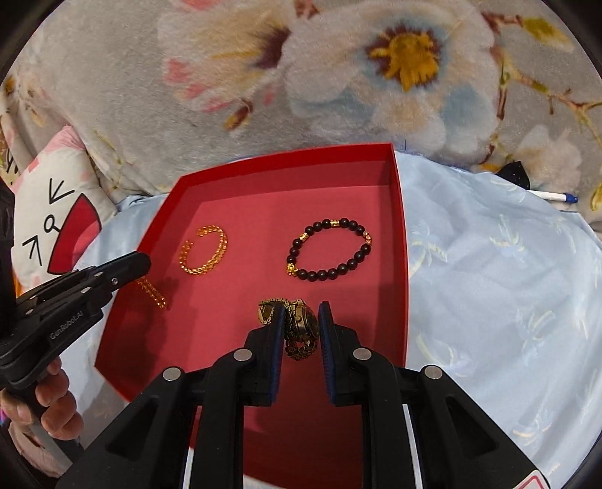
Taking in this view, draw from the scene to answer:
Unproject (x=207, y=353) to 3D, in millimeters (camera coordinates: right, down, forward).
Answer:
(-79, 83, 170)

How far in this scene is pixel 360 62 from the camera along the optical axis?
0.152 metres

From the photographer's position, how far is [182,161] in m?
0.319

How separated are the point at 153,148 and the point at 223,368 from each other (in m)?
0.376

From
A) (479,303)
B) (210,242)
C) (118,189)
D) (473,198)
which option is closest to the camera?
(479,303)

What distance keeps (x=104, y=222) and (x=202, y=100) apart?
359mm

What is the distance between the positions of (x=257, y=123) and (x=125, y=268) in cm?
21.2

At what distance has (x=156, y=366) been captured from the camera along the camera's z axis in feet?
0.565

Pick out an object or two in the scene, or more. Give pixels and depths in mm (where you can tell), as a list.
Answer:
- gold chain [152, 291]
- cat cushion [56, 210]
- red tray [400, 233]: 135 mm
- gold watch [297, 327]: 112 mm
- pen [553, 196]
- gold open bangle [205, 252]

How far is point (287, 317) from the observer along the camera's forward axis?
11.5 cm

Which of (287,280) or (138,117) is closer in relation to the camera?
(287,280)

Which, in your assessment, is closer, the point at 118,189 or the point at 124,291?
the point at 124,291

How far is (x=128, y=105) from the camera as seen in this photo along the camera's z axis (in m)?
0.213

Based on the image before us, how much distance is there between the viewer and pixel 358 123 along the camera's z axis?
0.714ft

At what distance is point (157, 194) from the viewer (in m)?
0.399

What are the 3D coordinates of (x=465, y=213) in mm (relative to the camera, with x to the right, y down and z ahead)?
(146, -36, 169)

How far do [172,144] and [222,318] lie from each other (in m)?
0.275

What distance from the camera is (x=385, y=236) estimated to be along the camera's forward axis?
18.1 centimetres
